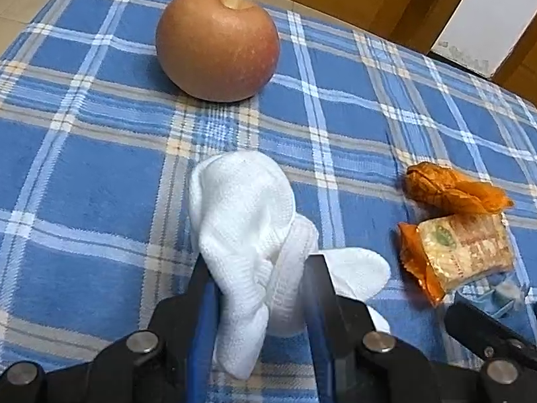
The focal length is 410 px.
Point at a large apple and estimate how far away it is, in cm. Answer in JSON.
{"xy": [217, 44], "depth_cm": 21.4}
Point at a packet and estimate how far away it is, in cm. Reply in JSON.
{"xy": [459, 253], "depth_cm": 20.4}
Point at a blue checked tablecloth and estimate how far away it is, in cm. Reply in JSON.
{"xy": [59, 200], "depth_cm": 17.4}
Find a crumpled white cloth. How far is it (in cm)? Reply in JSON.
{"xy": [248, 233], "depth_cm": 11.6}
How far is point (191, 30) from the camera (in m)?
0.210
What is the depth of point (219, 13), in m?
0.214
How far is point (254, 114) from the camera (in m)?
0.257
